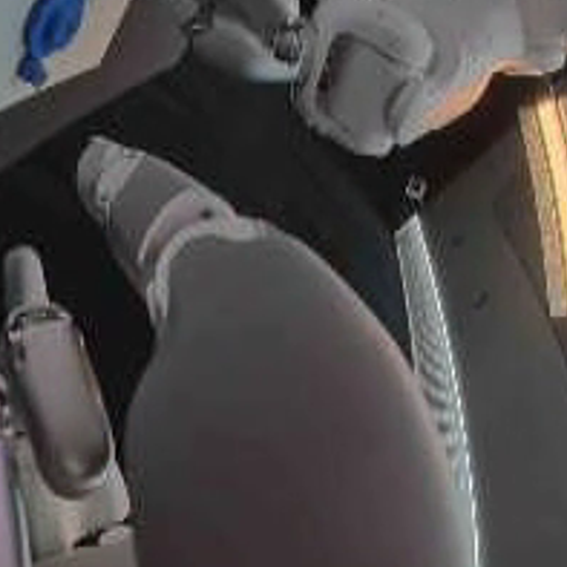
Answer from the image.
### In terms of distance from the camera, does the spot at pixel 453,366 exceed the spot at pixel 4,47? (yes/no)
yes

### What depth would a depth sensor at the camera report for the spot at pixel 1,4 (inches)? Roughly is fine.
about 7 inches

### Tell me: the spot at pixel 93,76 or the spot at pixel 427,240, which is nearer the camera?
the spot at pixel 93,76

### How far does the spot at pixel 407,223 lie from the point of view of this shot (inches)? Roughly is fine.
about 125 inches

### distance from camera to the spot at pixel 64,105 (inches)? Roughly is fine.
about 16 inches

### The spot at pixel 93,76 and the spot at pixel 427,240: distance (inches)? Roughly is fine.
about 109 inches

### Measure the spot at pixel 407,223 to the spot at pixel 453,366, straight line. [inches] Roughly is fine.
about 58 inches

